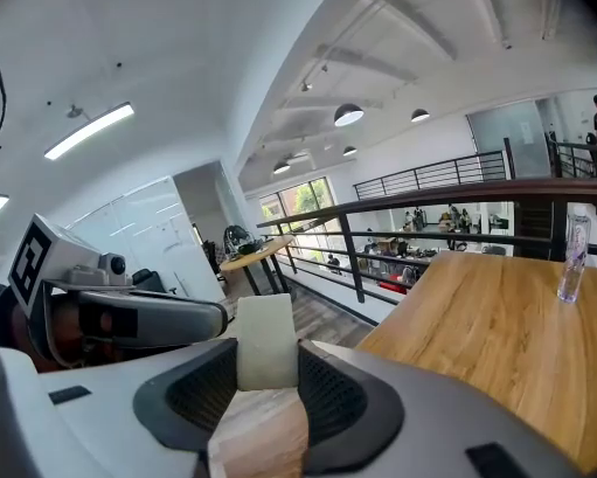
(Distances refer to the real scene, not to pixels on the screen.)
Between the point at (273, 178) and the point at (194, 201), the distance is 2.7 metres.
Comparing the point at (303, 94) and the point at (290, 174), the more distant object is the point at (290, 174).
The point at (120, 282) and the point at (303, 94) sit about 4.6 metres from each other.
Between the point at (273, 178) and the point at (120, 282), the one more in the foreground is the point at (120, 282).
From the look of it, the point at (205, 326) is 0.1 metres from the camera.
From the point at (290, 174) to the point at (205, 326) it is 6.5 metres.
